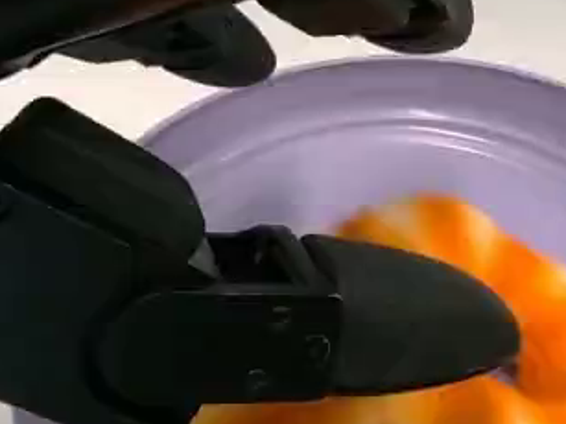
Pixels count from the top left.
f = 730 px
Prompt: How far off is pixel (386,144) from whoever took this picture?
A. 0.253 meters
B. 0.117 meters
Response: A

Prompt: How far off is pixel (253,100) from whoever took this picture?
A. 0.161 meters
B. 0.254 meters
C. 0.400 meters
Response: B

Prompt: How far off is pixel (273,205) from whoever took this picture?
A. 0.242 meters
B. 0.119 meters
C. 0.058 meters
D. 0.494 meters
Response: A

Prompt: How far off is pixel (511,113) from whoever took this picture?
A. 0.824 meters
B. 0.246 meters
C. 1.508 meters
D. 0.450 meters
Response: B

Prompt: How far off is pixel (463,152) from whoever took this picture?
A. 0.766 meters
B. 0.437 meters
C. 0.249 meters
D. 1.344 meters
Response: C

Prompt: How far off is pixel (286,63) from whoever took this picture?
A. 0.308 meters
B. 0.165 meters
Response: A

